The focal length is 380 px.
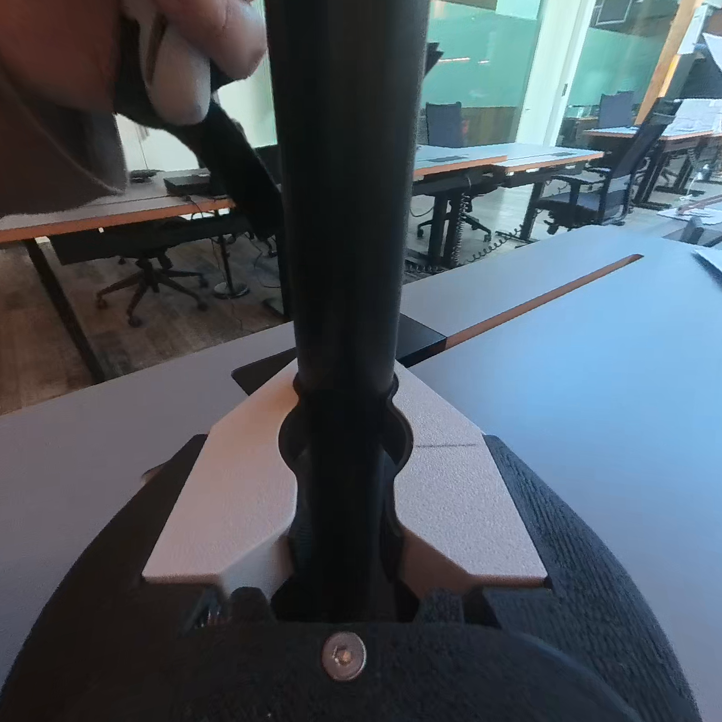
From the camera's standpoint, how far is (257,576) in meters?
0.06

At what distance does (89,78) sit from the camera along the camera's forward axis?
14.5 cm

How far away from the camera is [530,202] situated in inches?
126.20

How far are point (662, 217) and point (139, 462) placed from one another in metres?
1.67

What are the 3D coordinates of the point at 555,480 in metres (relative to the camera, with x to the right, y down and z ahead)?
(0.157, 0.099, 0.303)

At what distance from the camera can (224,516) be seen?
70 millimetres

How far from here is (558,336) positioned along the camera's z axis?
50.5 centimetres

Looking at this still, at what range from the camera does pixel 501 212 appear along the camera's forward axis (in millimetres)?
4228

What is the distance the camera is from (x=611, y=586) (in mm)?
60

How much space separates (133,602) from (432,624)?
4.7cm

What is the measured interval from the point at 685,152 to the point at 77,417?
6405 millimetres

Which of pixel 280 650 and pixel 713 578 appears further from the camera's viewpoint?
pixel 713 578

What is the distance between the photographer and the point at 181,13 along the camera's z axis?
0.13 metres

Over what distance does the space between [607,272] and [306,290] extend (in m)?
0.76

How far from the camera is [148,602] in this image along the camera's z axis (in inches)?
2.18

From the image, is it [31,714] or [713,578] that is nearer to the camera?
[31,714]

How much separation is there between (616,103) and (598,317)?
5.11 m

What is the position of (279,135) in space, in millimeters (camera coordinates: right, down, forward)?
(-16, -43, 77)

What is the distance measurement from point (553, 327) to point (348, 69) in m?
0.53

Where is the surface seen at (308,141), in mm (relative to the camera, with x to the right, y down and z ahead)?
(-10, -40, 74)
